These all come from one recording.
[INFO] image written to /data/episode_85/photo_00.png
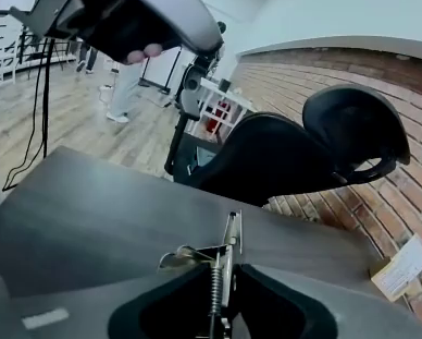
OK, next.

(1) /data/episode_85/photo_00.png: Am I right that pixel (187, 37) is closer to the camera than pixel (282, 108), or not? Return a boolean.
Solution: True
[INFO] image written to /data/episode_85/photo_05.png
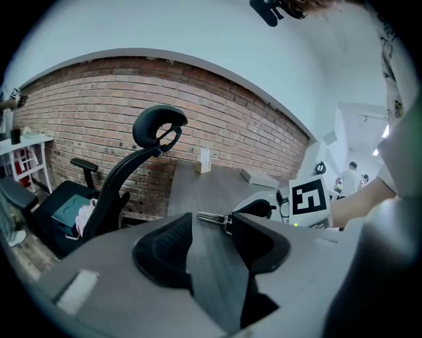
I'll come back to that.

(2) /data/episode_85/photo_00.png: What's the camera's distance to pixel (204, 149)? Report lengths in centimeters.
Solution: 89.4
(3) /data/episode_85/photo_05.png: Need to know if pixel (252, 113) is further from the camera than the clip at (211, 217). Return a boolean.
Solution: True
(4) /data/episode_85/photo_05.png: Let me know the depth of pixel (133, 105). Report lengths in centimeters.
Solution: 48.9
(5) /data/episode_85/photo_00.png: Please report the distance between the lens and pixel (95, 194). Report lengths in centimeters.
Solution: 15.8
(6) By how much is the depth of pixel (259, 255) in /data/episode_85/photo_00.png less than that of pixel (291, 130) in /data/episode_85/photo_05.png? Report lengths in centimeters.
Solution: 75.1
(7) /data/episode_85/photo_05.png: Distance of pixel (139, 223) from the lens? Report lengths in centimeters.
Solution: 75.5
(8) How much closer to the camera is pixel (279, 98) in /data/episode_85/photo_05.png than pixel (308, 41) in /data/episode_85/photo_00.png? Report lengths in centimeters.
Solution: 24.5
